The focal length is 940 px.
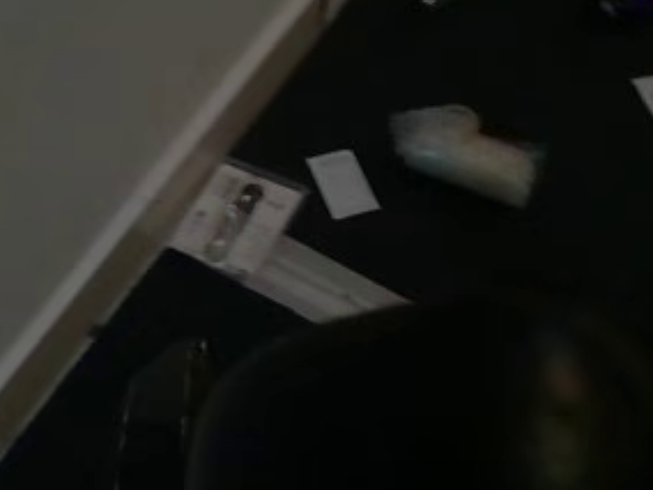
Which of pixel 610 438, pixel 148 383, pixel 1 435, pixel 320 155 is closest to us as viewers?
pixel 610 438

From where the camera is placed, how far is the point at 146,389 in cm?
8.9

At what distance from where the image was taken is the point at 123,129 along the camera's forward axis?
729 mm

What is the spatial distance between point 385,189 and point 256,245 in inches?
5.68

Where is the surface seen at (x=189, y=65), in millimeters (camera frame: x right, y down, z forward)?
(-117, -151, 789)

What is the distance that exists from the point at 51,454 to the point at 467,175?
1.492 ft

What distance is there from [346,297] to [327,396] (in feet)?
2.653

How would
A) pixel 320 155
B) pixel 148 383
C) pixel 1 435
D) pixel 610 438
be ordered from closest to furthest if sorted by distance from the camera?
pixel 610 438 < pixel 148 383 < pixel 1 435 < pixel 320 155

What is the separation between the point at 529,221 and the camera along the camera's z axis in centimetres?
92.2

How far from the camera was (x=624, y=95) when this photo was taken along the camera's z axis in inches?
40.08

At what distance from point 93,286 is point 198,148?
171mm

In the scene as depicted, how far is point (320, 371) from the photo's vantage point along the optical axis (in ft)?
0.212

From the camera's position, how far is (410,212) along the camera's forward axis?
3.024ft

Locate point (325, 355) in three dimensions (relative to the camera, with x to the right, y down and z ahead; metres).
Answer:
(0.000, 0.008, 0.066)

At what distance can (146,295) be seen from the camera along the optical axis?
857 mm

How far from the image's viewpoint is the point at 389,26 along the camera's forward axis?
1.058 metres

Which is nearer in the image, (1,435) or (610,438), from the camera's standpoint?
(610,438)

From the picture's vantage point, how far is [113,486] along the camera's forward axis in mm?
73

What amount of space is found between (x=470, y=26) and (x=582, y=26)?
0.408 feet

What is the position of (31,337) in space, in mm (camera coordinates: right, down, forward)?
(-240, 76, 741)

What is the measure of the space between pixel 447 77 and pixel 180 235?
1.129 ft

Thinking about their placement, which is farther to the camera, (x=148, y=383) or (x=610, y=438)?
(x=148, y=383)
